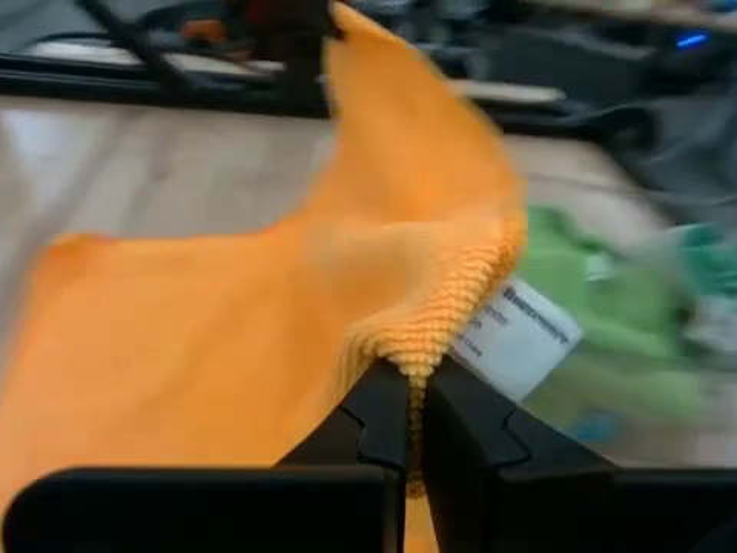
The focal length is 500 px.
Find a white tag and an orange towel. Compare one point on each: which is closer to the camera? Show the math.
White tag: pixel (521, 335), depth ~ 10.7 cm
Orange towel: pixel (200, 340), depth ~ 30.6 cm
Compare the depths: 10.7 < 30.6
Answer: white tag
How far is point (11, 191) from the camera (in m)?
0.401
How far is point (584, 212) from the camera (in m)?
0.488
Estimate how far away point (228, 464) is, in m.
0.246
